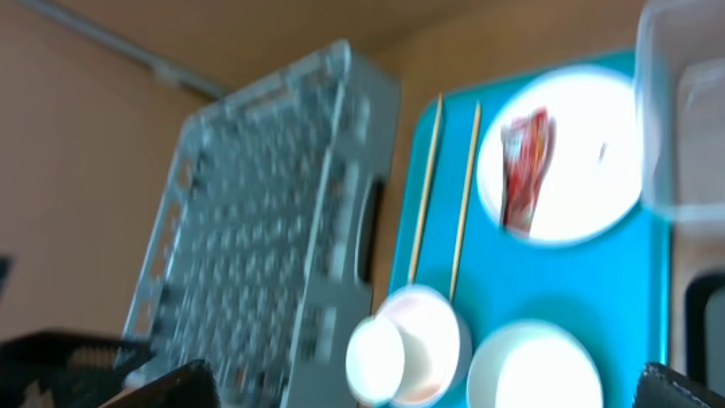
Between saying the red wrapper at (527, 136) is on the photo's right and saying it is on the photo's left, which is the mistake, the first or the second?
the second

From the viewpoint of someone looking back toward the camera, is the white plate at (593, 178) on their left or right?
left

